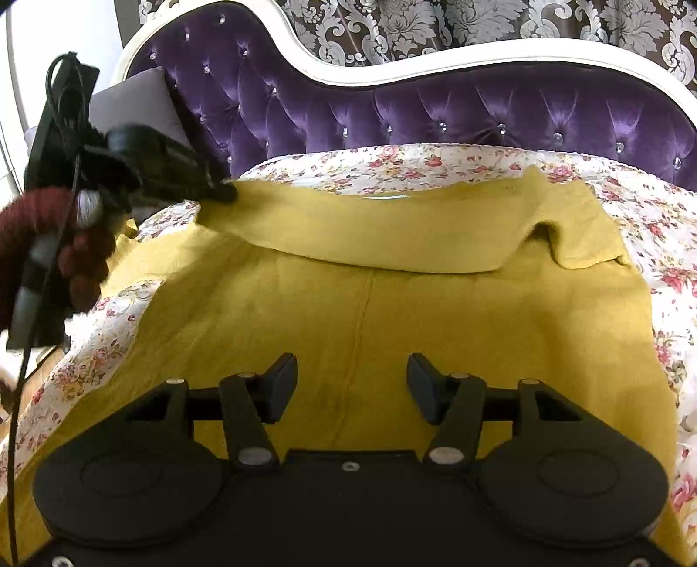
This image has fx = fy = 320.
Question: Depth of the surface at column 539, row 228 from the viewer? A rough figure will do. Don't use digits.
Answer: Two hundred twenty-nine millimetres.

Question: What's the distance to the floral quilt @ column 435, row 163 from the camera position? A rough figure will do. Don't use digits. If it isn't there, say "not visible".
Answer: Four hundred fourteen millimetres.

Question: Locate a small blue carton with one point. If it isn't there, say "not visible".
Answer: not visible

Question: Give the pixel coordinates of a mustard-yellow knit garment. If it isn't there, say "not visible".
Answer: column 349, row 314

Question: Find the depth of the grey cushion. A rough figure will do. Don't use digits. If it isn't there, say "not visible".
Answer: Four hundred sixty-six millimetres.

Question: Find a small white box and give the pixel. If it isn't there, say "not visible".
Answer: not visible

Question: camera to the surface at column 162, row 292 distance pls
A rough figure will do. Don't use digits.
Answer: Two hundred seventy millimetres.

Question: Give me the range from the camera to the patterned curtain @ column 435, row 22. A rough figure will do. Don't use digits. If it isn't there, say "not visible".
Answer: Three hundred eighty-nine millimetres.

